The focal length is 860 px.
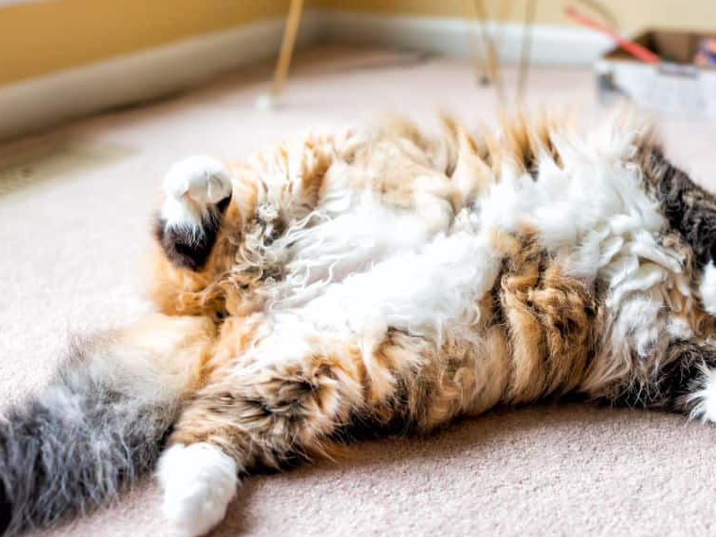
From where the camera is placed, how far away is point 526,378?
1.29m

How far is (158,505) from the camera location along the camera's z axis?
114 cm

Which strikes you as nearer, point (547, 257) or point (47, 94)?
point (547, 257)

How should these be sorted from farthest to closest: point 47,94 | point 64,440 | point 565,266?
point 47,94 > point 565,266 > point 64,440

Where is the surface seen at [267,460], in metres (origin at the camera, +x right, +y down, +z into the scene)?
(-0.12, 0.26, 1.20)

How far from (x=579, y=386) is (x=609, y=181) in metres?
0.34

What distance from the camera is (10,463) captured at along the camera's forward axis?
1060mm

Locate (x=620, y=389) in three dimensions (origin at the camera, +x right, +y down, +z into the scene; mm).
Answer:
(416, 192, 1330)

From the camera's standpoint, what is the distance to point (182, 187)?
1.29 meters

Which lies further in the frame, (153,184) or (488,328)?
(153,184)

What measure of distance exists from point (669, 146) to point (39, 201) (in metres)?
1.75

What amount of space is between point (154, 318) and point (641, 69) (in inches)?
80.7

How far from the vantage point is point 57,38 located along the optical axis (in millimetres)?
2744

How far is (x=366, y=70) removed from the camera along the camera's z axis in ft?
11.1

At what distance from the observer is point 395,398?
4.07 ft

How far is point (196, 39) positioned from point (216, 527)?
98.4 inches

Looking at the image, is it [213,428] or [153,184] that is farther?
[153,184]

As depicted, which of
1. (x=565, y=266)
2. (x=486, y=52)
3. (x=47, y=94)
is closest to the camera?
(x=565, y=266)

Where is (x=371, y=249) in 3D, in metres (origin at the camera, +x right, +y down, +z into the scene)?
(0.02, -0.03, 1.37)

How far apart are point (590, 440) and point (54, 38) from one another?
2.16 meters

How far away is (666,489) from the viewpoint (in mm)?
1154

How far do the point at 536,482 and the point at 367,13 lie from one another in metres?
3.01

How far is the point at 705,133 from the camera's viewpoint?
2.63m
